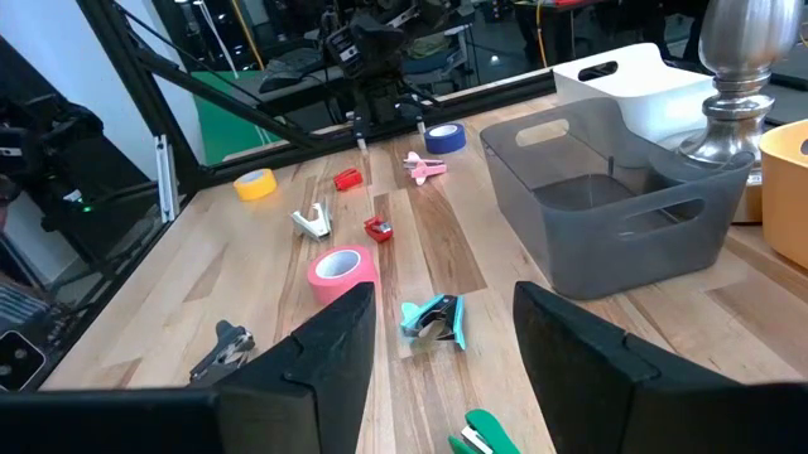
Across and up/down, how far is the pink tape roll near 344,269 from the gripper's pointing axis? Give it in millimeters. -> Left 75 mm; down 116 mm.
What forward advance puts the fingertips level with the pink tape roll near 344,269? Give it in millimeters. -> Roughly 250 mm.
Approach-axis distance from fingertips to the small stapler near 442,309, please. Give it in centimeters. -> Roughly 17 cm.
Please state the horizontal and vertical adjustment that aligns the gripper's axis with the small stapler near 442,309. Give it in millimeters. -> Right 11 mm; down 109 mm.
